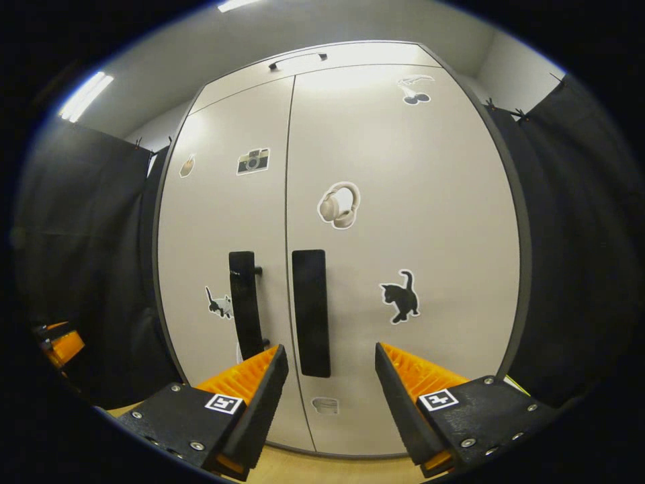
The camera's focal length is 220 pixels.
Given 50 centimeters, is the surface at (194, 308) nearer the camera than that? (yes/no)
yes
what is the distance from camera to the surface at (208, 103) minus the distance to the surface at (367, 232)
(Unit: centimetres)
10 centimeters
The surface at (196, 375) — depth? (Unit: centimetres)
27 centimeters
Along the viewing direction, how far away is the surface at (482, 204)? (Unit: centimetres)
17 centimeters
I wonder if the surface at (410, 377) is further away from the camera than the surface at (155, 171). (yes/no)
no
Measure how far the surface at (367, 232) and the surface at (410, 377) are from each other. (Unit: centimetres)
15 centimeters
